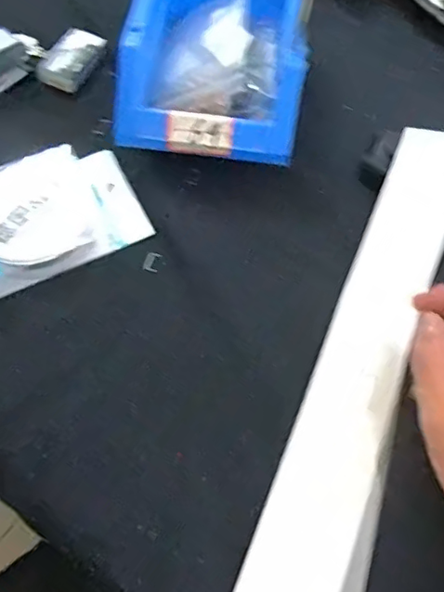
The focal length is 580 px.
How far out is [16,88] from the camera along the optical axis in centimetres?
44.1

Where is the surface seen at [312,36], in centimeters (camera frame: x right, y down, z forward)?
(7.9, -22.7, 48.1)

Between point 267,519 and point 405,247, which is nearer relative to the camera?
point 267,519

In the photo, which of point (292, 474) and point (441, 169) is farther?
point (441, 169)

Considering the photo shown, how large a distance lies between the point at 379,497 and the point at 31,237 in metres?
0.25

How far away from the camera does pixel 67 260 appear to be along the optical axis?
385 millimetres

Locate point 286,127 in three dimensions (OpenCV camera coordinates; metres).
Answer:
(0.046, -0.120, 0.398)

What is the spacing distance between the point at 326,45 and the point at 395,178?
0.532 feet

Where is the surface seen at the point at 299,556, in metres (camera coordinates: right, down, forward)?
(0.039, 0.131, 0.321)

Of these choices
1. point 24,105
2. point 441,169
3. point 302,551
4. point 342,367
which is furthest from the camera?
point 24,105

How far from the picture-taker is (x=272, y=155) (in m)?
0.40

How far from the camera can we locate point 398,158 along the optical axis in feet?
1.34

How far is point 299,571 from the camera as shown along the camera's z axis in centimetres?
31.8

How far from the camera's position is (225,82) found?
393 millimetres

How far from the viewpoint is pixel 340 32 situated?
0.48m

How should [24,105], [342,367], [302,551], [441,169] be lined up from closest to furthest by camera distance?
[302,551] → [342,367] → [441,169] → [24,105]

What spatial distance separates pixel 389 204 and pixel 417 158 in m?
0.04

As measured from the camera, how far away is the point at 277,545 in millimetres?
322

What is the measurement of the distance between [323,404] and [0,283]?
20.9 cm

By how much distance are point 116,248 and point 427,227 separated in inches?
8.30

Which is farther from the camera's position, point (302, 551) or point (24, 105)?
point (24, 105)

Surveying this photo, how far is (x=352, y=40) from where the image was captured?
1.592 ft

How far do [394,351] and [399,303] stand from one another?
0.03 meters
